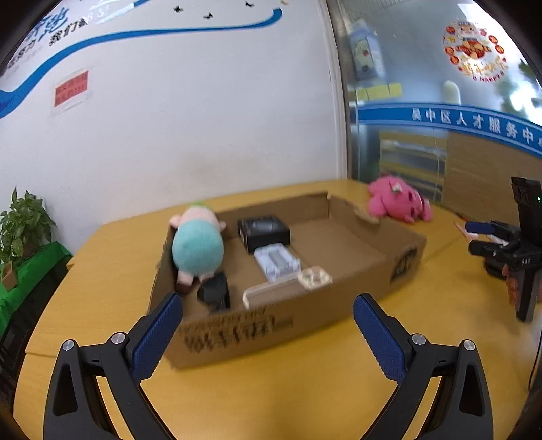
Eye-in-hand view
If you measured straight from the teal plush near (x=198, y=250) to the black case near (x=264, y=234) with a ruler, what would you get?
Roughly 15.1 cm.
The pale tray near (x=278, y=264) and the cardboard box near (x=339, y=305): distance?
Roughly 15.1 cm.
Can you estimate how wide the pale tray actually is?
6.8 cm, roughly.
